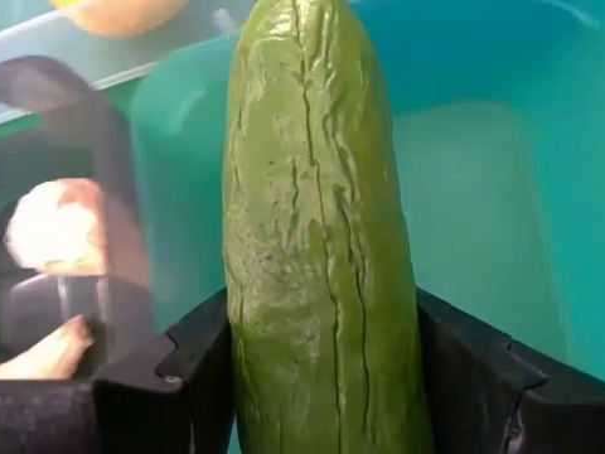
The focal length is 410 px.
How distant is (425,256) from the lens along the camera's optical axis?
0.171 metres

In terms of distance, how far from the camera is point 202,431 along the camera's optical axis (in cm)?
7.1

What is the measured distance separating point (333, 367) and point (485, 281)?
115 mm

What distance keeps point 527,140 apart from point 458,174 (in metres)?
0.031

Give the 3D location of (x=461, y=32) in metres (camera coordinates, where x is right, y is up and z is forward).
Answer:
(0.065, 0.080, 0.172)

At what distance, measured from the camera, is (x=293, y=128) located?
81 mm

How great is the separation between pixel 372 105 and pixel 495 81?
0.379ft

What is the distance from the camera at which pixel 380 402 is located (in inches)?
2.85

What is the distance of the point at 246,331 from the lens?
77 millimetres

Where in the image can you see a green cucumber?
(323, 240)

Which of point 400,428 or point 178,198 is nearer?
point 400,428

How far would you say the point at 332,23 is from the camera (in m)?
0.084

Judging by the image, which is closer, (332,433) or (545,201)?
(332,433)

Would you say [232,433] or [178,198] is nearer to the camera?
[232,433]

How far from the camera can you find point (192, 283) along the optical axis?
0.183m

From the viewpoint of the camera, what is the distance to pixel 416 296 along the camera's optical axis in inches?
3.39

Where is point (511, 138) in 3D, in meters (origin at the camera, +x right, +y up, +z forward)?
(0.083, 0.036, 0.169)

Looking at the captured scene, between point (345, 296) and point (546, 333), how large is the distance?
0.124 metres

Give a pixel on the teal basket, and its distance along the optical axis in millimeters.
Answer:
(497,165), 169 millimeters
